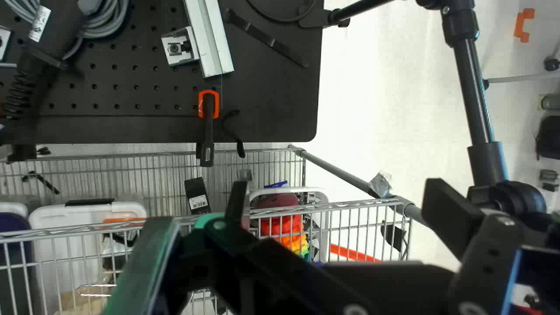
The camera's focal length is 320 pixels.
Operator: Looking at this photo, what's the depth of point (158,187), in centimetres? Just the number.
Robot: 113.6
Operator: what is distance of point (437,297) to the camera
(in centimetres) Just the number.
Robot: 8.4
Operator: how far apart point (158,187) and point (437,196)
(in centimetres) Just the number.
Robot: 111.1
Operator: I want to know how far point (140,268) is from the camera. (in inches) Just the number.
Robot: 3.7
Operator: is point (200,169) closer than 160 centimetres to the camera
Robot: yep
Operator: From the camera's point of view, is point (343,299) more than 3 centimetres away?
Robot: yep
